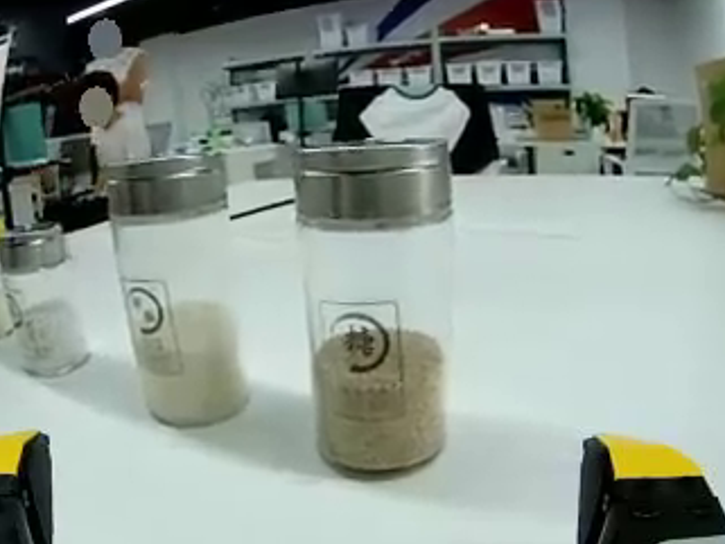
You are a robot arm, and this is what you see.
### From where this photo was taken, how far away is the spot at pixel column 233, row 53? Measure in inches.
195.2 inches

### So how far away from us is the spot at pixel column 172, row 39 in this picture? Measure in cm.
501.0 centimeters

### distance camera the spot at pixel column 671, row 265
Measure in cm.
37.2 centimeters

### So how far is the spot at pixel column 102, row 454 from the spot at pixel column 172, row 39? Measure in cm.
605.7 centimeters

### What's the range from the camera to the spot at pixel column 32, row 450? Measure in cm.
8.0 centimeters

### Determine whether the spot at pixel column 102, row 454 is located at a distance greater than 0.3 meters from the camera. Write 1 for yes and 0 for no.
0

